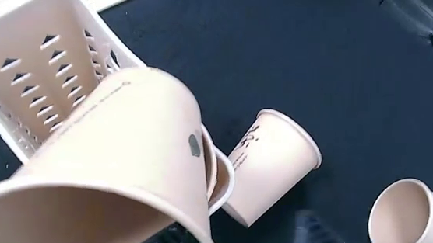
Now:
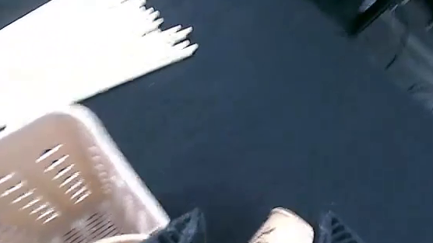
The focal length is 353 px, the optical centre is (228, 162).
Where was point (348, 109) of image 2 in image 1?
[330, 27]
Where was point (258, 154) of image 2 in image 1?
[244, 70]
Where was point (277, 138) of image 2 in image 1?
[262, 55]
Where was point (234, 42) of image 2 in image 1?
out of view
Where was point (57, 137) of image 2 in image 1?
[57, 25]
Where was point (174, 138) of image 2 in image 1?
[164, 56]
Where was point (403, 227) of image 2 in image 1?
[380, 134]
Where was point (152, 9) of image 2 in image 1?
out of view
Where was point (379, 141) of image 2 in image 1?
[359, 56]
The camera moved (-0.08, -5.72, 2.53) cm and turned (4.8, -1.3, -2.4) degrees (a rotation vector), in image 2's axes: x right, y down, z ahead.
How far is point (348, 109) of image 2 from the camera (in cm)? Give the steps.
Same point in image 1: (330, 27)
Lens distortion: small
Without the rotation = (330, 27) rotated by (-4.8, 1.3, 2.4) degrees = (341, 64)
Shift in y = 64 - 109 = -45 px
Pixels from centre = 64 - 162 = -98 px
Depth = (focal length * move down - pixels from centre * move ahead) / shift = (353 * (-5.72) - (-98) * 2.53) / (-45) = (-2019.16 - (-247.94)) / (-45) = -1771.22 / (-45) = 39.4 cm
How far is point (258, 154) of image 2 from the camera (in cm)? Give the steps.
Same point in image 1: (244, 70)
Lens distortion: small
Without the rotation = (244, 70) rotated by (-4.8, 1.3, 2.4) degrees = (255, 102)
Shift in y = 102 - 154 = -52 px
Pixels from centre = 102 - 162 = -60 px
Depth = (focal length * move down - pixels from centre * move ahead) / shift = (353 * (-5.72) - (-60) * 2.53) / (-52) = (-2019.16 - (-151.8)) / (-52) = -1867.36 / (-52) = 35.9 cm
